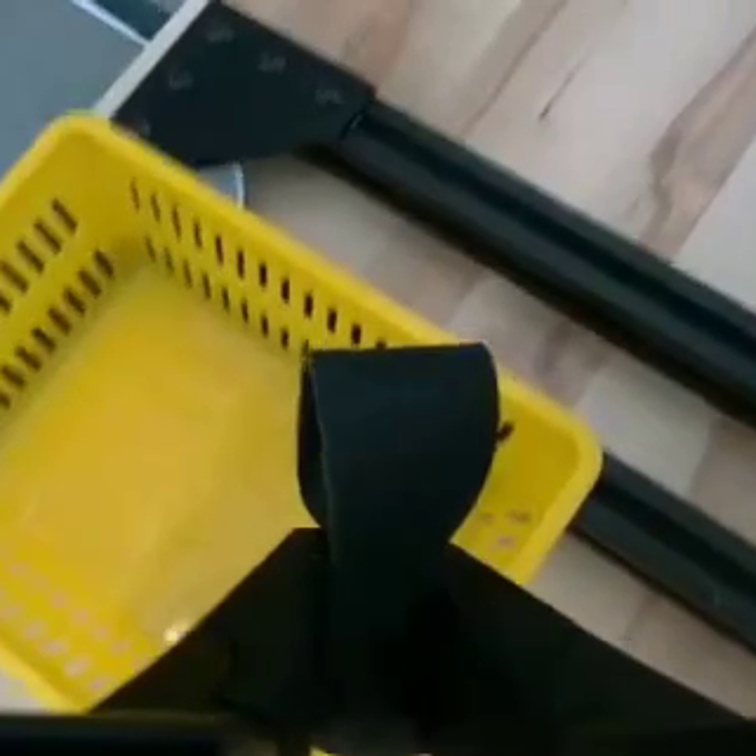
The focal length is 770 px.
Prompt: In this image, how far are the gripper's fingertips from the black clip located at (394, 451)? In meters, please.
Response: About 0.034 m.

Prompt: With a tolerance of 0.027 m, is the gripper pointed at the yellow basket located at (128, 451)? (Y/N)
Response: N.

Prompt: How far away along the pointing direction is the yellow basket located at (128, 451) from the gripper fingertips? In meters, please.
Response: About 0.112 m.

